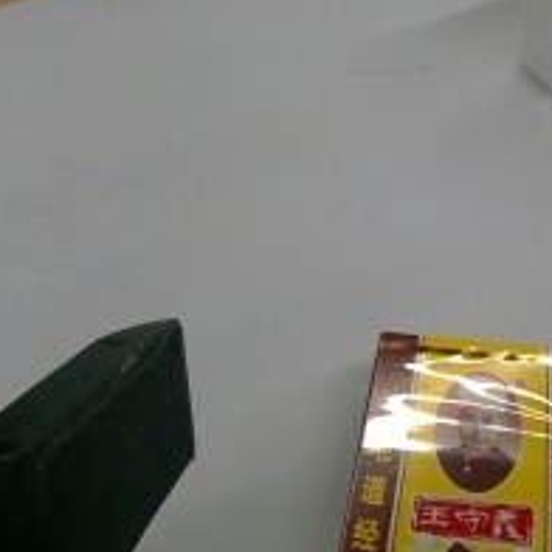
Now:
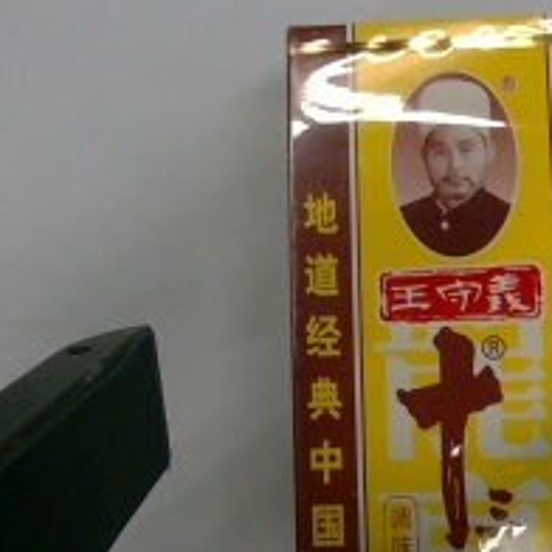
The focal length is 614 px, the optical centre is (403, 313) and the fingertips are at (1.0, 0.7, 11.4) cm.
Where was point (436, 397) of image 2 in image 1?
out of view
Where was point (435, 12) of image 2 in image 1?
[478, 337]
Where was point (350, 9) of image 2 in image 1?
[424, 329]
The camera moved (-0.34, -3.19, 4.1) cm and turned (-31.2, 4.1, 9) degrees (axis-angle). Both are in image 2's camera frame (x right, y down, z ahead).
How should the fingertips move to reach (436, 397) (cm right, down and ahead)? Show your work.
Match in image 1: out of view, so can't triangulate
Depth by eye ≈ 10.7 cm
Right of the camera = (x - centre x) × depth / focal length = (436 - 403) × 10.7 / 614 = 0.6 cm
Down from the camera = (y - centre y) × depth / focal length = (397 - 313) × 10.7 / 614 = 1.5 cm
Offset = (right, down, depth) - fingertips = (0.6, 1.5, 10.7) - (1.0, 0.7, 11.4) = (-0.4, 0.8, -0.7) cm
Between the fingers? yes
